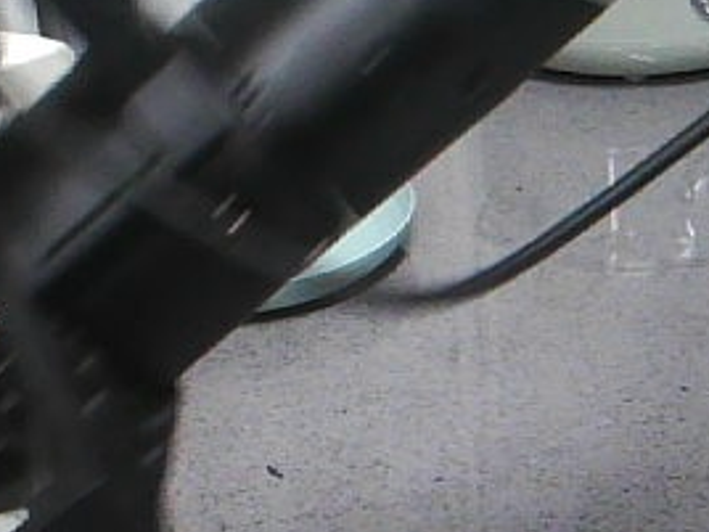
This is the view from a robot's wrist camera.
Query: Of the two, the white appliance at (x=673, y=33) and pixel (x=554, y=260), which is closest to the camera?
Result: Pixel (x=554, y=260).
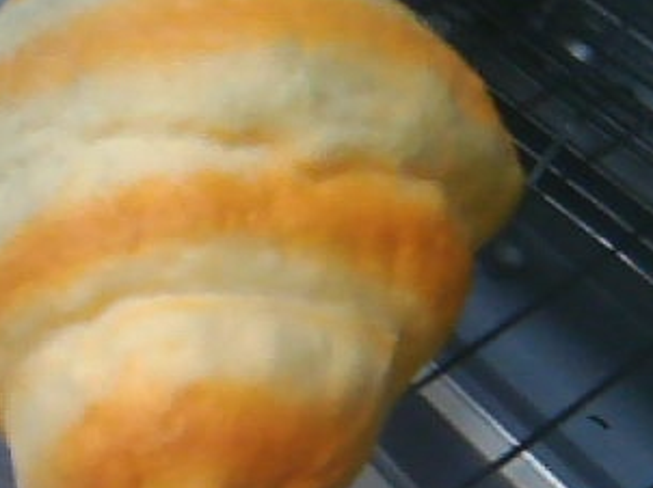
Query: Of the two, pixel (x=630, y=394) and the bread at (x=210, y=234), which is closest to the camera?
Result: The bread at (x=210, y=234).
